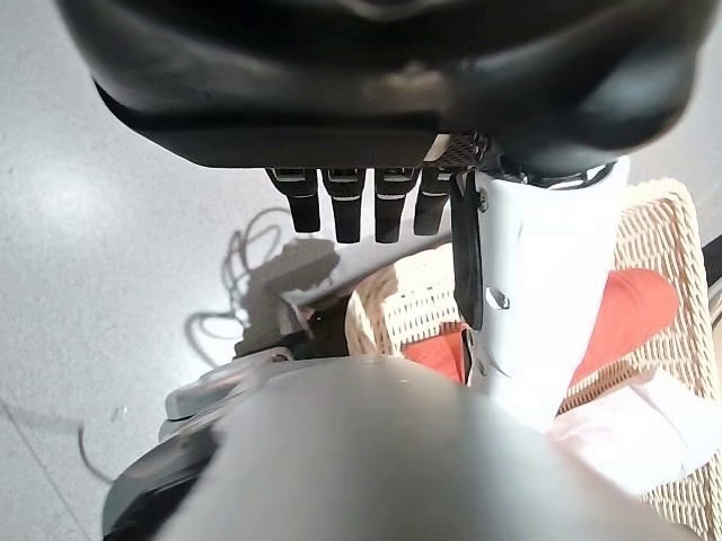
1. In this picture, how far from the camera is the surface at (3, 111)? Tell me briefly.
Roughly 47.7 centimeters from the viewpoint.
2. For this image, is the surface at (262, 326) less than 20 centimeters away from the camera? Reply YES or NO.
NO
3. What depth does the camera see the surface at (195, 200) at? Tell me briefly.
Roughly 54.4 centimeters from the viewpoint.
